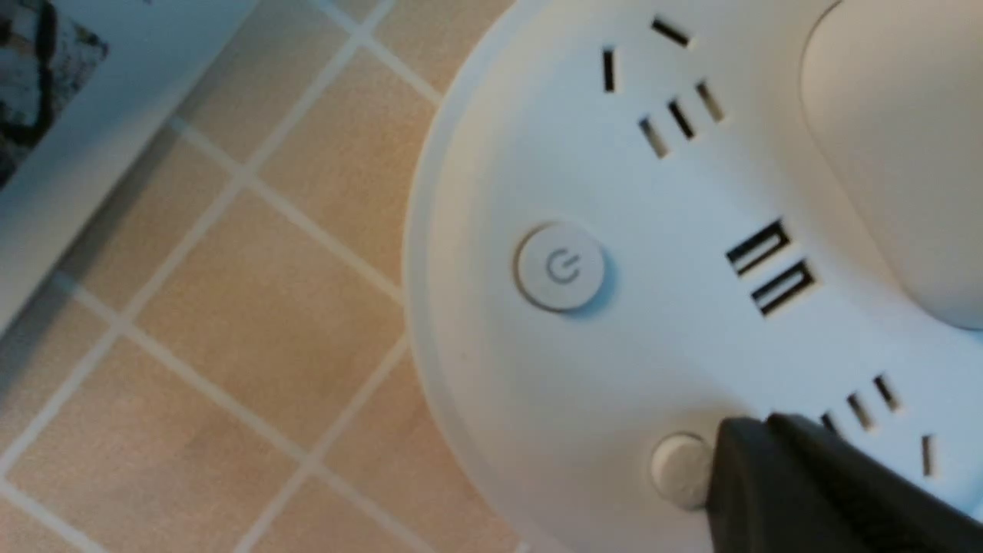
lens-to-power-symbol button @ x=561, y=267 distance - 11.4 centimetres
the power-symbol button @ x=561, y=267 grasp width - 1.5 centimetres
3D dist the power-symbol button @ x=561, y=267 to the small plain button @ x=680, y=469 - 3.9 centimetres
